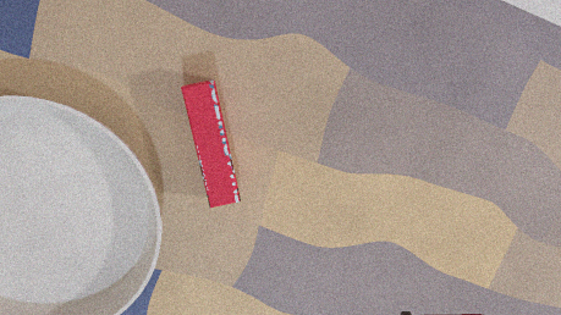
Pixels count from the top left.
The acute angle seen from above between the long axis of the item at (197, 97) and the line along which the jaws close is 80°.
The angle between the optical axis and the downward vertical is 14°.
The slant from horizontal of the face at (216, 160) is 0°.
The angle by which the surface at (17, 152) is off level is 0°.
